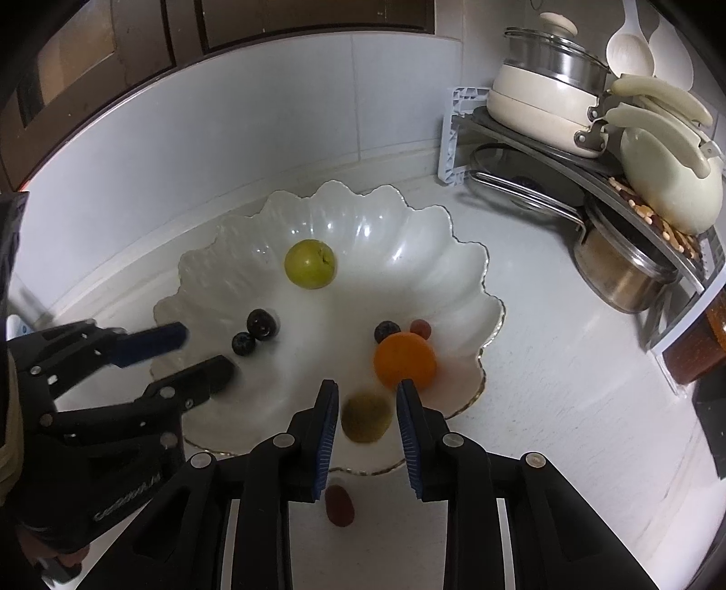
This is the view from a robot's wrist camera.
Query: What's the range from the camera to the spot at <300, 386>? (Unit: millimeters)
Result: Approximately 217 mm
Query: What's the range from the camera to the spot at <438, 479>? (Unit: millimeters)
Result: Approximately 61 mm
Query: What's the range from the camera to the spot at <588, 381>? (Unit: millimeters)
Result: Approximately 205 mm
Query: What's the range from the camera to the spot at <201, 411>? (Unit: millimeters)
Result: Approximately 165 mm
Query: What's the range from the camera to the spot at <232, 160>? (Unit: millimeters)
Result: Approximately 284 mm
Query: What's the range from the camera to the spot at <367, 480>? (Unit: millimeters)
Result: Approximately 178 mm
